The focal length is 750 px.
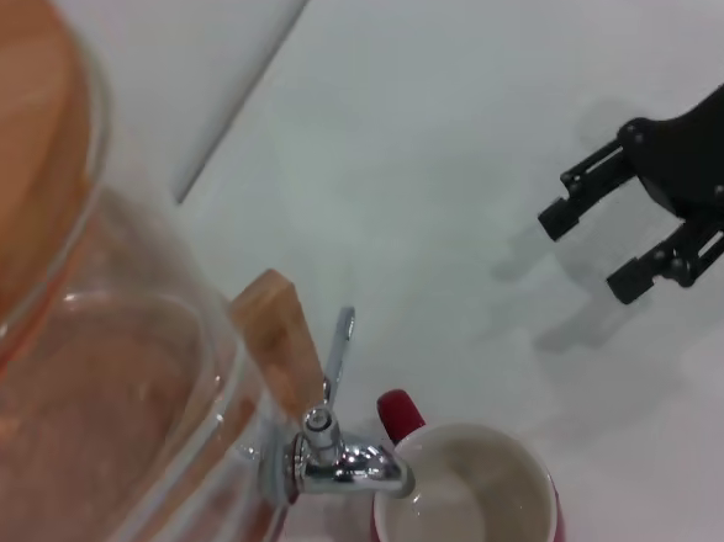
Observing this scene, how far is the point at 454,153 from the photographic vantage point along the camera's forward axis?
0.502 m

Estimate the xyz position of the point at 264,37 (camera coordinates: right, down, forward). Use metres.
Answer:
(-0.077, -0.186, 0.598)

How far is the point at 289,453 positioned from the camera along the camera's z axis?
0.886ft

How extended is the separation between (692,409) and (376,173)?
9.32 inches

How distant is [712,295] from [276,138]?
298mm

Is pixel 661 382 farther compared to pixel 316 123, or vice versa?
pixel 316 123

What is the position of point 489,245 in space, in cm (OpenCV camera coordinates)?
(7.8, -1.6, 46.0)

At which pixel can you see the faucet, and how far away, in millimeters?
(338, 462), 268 millimeters

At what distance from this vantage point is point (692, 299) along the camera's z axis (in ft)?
1.445

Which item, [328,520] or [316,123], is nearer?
[328,520]

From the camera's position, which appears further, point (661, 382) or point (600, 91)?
point (600, 91)

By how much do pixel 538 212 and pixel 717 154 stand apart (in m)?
0.122

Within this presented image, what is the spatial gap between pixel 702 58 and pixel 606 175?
191mm

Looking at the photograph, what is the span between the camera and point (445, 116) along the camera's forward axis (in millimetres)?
522

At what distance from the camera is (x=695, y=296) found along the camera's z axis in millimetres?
441

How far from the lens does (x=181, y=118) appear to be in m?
0.545

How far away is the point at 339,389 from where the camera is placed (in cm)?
43.1

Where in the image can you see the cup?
(466,509)

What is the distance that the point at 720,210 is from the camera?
358mm
